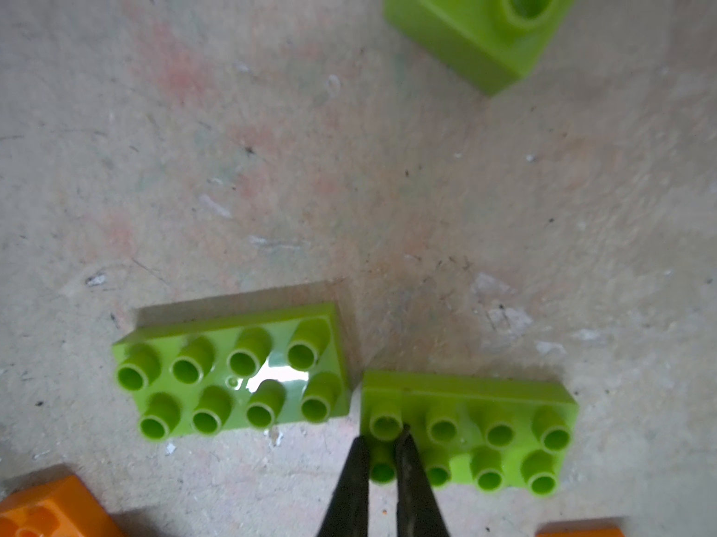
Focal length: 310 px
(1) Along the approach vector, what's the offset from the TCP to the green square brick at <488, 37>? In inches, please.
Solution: Approx. 0.2 inches.
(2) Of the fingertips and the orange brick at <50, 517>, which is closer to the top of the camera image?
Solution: The fingertips are closer to the top edge than the orange brick at <50, 517>.
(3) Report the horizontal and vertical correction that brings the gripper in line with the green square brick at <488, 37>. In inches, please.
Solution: You'd go 0.7 inches to the right and 3.9 inches up.
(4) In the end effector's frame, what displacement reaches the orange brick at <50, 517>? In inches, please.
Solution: 4.6 inches to the left, 1.3 inches down and 0.0 inches back in the hand's frame.
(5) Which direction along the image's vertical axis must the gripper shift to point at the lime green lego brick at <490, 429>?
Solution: Move up in the image.
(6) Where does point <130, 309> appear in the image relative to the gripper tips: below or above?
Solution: Point <130, 309> appears above the gripper tips in the image.
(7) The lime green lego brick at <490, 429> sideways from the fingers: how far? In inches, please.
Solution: Around 1.2 inches to the right.
